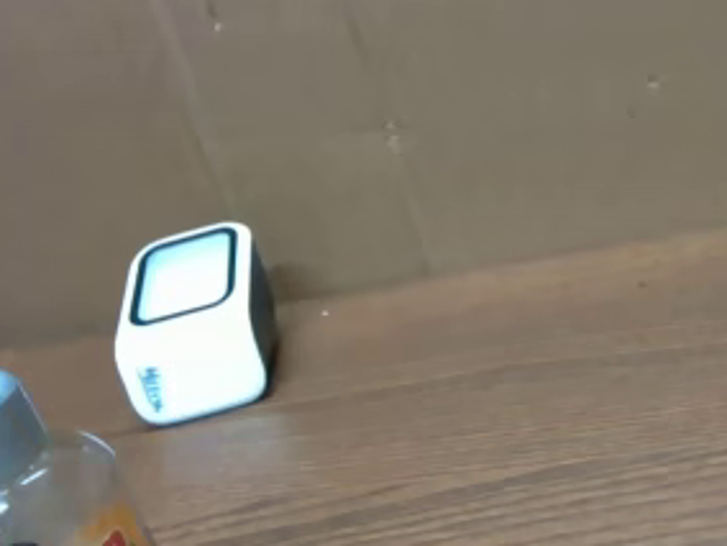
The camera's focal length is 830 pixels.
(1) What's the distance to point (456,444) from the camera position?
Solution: About 44.0 cm.
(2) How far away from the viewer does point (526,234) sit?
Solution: About 62.3 cm.
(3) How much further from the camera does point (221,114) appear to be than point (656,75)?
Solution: About 10.3 cm.
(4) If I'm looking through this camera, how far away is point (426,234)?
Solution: About 64.6 cm.
